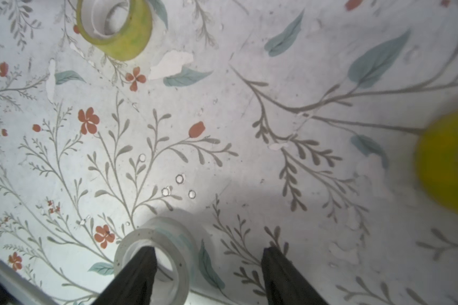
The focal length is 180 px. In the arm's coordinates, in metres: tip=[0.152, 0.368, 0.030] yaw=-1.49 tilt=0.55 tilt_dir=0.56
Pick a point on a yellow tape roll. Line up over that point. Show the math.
Yellow tape roll: pixel (124, 44)
Going straight down, the gripper lands at: (215, 245)
Gap right in the picture ≈ -0.055 m
Gap up in the picture ≈ 0.116 m
Picture right, in the arm's axes = (cos(yaw), sin(yaw)) = (cos(-1.49), sin(-1.49)) = (0.081, -0.997)
Picture up, in the arm's axes = (-sin(yaw), cos(yaw)) = (0.997, 0.081)
Move = gap right × picture right + gap up × picture up = -0.055 × (0.081, -0.997) + 0.116 × (0.997, 0.081) = (0.111, 0.064) m
Goal = tip + move = (0.152, 0.368) + (0.111, 0.064) = (0.263, 0.432) m
Length of the move = √(0.111² + 0.064²) = 0.128 m
Lined up before the move (within 0.02 m)? 0.128 ≥ 0.02, so no
